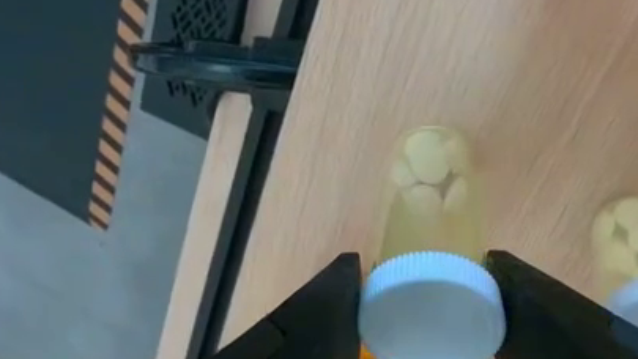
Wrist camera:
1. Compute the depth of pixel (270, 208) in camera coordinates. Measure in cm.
~18.0 cm
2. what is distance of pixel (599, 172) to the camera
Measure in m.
~0.132 m
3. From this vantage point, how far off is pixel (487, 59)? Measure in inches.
~5.4 in
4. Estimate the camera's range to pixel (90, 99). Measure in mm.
~1456 mm
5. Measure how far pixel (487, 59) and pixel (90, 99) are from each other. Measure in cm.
~148.6 cm
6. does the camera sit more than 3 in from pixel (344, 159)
Yes
